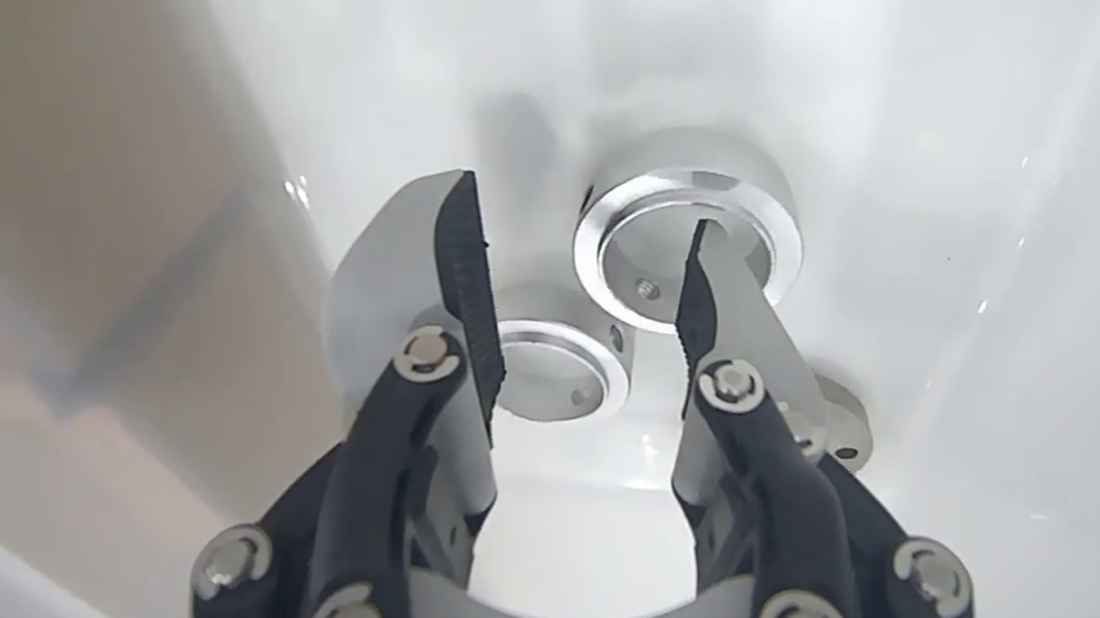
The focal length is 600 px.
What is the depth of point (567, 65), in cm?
11.9
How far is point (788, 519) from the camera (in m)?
0.070
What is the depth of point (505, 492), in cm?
23.3
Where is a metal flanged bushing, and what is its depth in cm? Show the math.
Position in the image: (651, 196)
Opposite edges: (573, 257), (791, 196)
Size in pixels = √((791 - 573)² + (257 - 196)²) = 226 px
Real size ≈ 4.7 cm
Distance from the camera = focal length · real size / size in pixels = 600 · 4.7 / 226 = 12.5 cm
